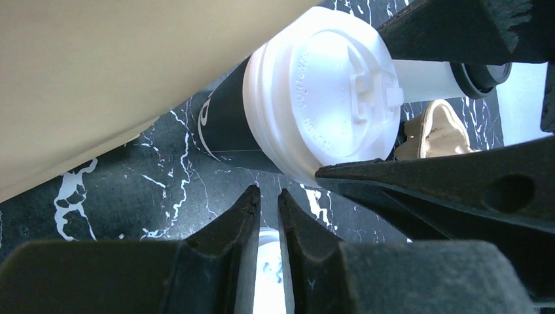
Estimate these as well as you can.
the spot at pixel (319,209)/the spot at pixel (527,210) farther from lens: spot at pixel (319,209)
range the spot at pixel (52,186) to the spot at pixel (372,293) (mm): 195
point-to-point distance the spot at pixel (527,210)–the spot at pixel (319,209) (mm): 234
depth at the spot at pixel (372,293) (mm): 30
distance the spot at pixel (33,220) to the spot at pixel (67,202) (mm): 18
